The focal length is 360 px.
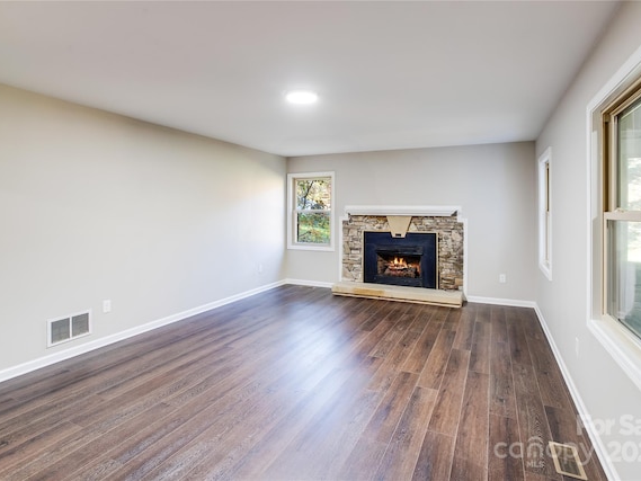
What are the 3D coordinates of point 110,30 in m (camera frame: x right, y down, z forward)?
(-1.18, -1.18, 2.07)

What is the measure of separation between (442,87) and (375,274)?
3.68 meters

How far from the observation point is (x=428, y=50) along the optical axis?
223cm

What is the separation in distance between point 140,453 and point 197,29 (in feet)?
7.83

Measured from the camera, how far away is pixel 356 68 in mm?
2528

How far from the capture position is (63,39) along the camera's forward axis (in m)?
2.18

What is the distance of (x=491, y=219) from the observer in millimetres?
5186

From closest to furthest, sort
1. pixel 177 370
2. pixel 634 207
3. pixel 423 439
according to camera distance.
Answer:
pixel 634 207 < pixel 423 439 < pixel 177 370

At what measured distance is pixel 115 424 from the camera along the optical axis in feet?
7.65

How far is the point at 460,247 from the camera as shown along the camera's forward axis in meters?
5.44

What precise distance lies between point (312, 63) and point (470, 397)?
8.58ft

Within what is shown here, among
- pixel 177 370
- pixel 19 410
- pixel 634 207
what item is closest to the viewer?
pixel 634 207

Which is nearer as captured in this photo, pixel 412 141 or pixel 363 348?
pixel 363 348

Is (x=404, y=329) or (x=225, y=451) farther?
(x=404, y=329)

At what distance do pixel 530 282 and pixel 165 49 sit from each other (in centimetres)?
509

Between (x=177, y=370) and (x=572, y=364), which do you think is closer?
(x=572, y=364)

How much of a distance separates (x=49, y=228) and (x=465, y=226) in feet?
16.5

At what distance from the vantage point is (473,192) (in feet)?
17.3

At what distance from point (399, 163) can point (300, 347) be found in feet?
11.4

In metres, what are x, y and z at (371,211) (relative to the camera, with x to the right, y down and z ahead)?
(0.85, -0.49, 5.95)

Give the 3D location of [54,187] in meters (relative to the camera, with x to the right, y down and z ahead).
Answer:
(-2.35, -0.47, 3.27)

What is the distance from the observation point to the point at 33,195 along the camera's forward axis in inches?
123

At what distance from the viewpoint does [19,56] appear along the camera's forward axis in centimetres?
243
